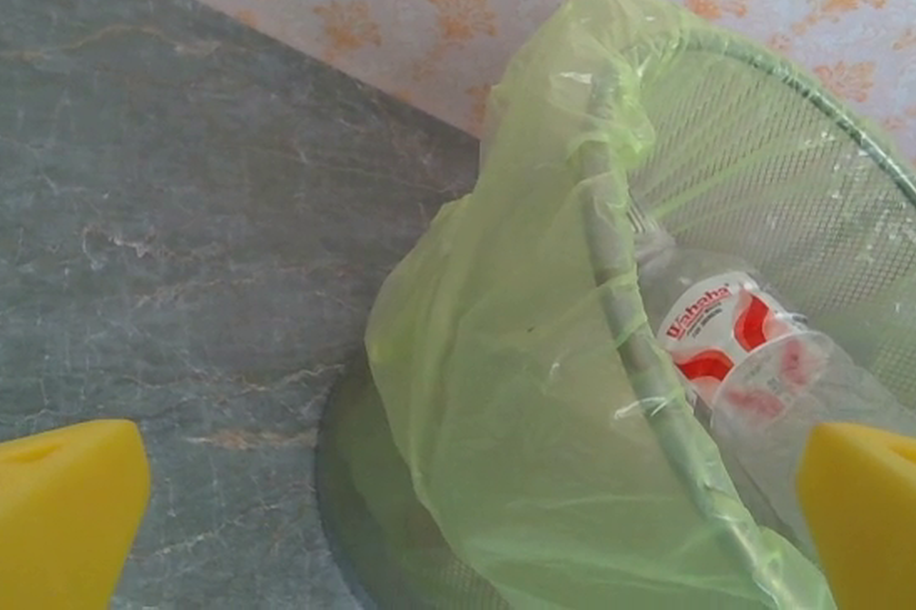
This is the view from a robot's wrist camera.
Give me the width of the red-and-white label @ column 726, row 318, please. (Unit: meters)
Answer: 0.064 meters.
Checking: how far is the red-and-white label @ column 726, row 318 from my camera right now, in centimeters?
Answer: 29.9 centimeters.
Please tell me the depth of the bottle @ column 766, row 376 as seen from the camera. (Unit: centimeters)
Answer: 28.3 centimeters.
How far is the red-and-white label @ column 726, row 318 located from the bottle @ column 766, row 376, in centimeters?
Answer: 3.0 centimeters.
